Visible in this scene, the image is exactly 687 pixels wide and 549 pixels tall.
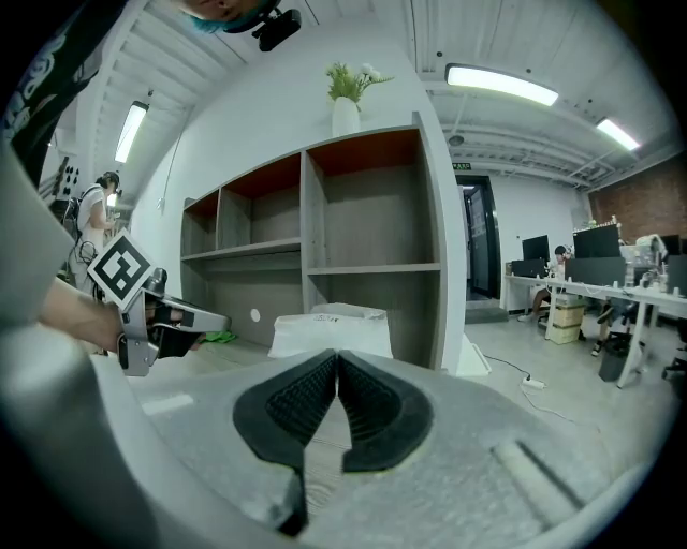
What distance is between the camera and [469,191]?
2875 millimetres

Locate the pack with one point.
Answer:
(326, 331)

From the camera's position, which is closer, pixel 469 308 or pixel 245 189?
pixel 245 189

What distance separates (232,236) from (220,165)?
1.603ft

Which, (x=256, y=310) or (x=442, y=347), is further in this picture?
(x=256, y=310)

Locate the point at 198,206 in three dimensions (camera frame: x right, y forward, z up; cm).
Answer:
(-56.3, 48.8, 26.1)

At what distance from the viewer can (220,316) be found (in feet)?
0.624

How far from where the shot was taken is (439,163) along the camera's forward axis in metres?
0.336

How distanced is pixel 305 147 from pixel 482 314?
3.524 m

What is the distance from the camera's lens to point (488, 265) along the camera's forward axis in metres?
2.555

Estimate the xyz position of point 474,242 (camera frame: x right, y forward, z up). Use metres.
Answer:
(3.013, 3.027, 0.672)

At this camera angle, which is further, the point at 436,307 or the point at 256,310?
the point at 256,310

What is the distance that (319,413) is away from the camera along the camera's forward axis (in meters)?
0.080

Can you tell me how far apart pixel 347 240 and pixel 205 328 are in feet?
1.160

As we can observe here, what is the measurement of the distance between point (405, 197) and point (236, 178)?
464 mm

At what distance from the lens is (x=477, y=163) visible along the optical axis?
2057mm

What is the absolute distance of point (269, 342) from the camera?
1.714 feet

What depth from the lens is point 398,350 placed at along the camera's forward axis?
389 millimetres
